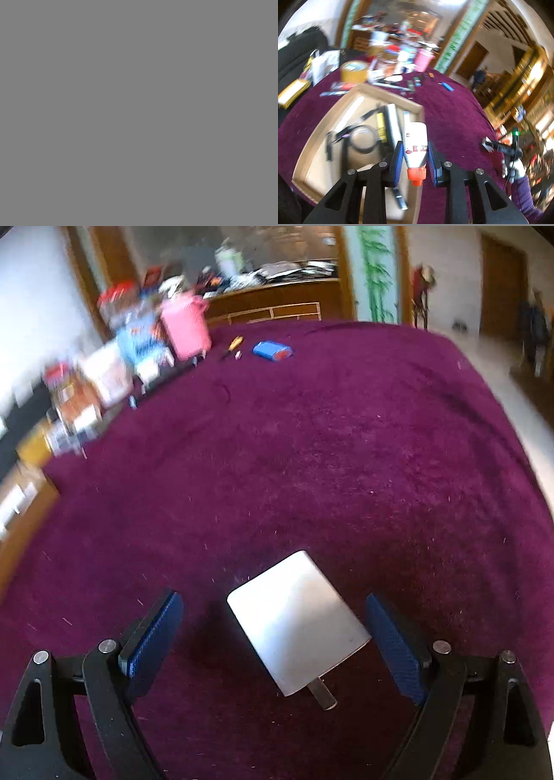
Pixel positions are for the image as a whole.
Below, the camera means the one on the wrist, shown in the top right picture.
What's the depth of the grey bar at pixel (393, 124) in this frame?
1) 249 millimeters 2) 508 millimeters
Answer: 1)
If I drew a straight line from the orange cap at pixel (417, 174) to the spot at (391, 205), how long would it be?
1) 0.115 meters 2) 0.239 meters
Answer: 1)
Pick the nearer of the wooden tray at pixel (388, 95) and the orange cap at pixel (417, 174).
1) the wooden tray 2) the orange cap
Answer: 2)
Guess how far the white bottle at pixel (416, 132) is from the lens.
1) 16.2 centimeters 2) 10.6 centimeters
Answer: 2)
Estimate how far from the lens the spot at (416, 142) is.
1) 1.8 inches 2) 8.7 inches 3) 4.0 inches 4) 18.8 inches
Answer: 3)
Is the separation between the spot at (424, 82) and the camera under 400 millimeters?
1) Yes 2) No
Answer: 2)
